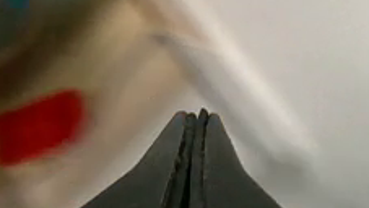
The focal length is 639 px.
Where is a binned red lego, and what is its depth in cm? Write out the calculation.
Pixel: (38, 126)
Endpoints: (29, 103), (49, 154)
Span in the image = sqrt((49 - 29)^2 + (154 - 103)^2) = 55 px
Actual span: about 3.3 cm
Distance = focal length * actual span / span in the image = 639 * 3.3 / 55 = 38.3 cm
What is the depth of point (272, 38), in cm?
34.0
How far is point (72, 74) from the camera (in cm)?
39.2
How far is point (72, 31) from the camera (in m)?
0.386
